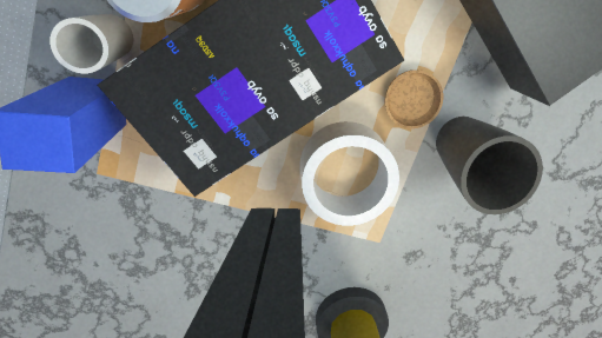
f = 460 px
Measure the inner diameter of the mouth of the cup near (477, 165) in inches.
2.7 inches
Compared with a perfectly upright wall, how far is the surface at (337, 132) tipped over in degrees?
1 deg
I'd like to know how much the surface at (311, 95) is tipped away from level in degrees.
0 deg
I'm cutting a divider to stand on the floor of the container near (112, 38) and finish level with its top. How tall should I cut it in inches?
2.8 inches
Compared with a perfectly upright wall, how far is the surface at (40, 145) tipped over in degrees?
90 deg
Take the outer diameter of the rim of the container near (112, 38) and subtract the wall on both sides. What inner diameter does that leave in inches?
1.3 inches
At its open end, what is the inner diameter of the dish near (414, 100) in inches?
2.2 inches
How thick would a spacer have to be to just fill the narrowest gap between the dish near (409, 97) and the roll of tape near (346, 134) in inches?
0.9 inches
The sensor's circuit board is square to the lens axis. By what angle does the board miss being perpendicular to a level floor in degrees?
68 deg
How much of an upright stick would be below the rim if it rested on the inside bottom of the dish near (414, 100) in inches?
0.4 inches
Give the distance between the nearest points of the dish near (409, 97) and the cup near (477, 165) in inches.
0.7 inches
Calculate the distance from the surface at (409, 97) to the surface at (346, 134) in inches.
3.4 inches
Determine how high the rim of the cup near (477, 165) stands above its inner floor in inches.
3.9 inches
